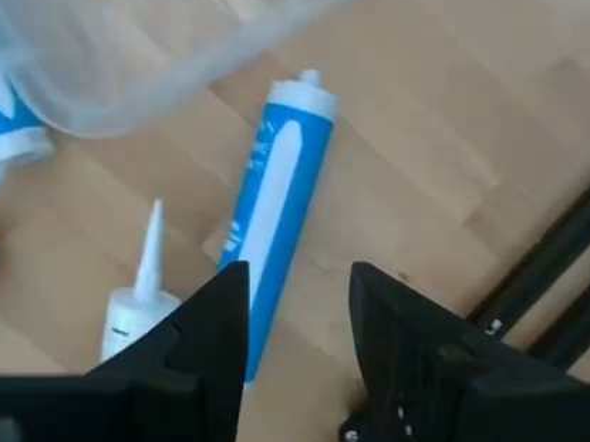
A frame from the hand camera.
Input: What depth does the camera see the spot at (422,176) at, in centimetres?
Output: 36.1 cm
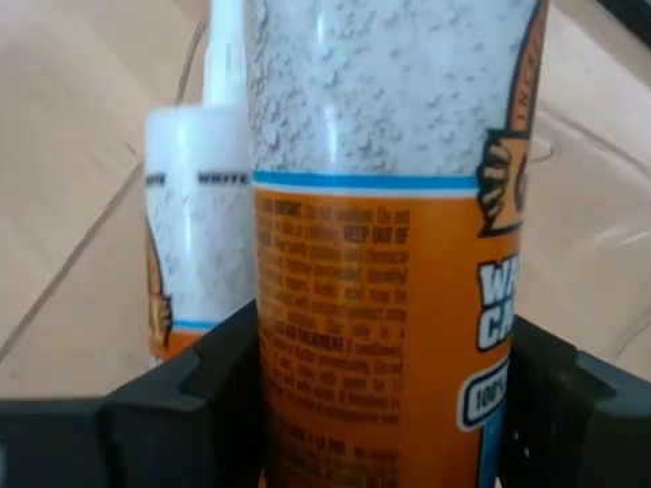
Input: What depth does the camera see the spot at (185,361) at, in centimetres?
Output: 6.8 cm
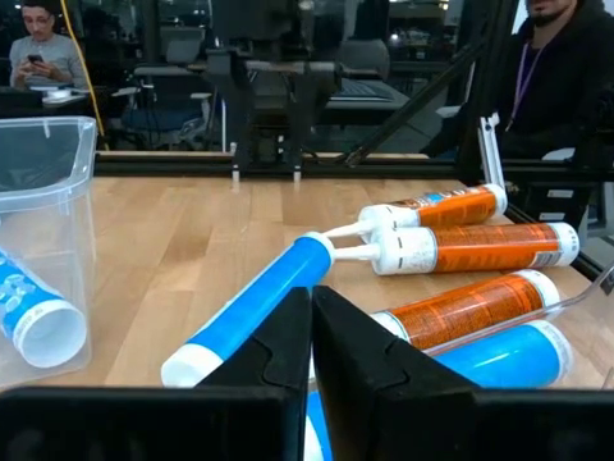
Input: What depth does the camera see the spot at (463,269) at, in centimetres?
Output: 46.5 cm
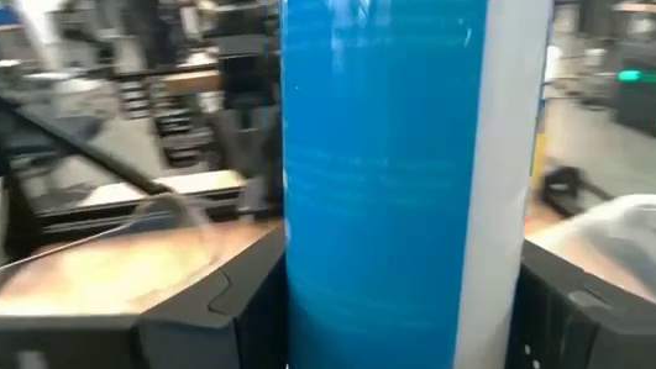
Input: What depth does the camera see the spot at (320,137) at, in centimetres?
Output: 7.0 cm
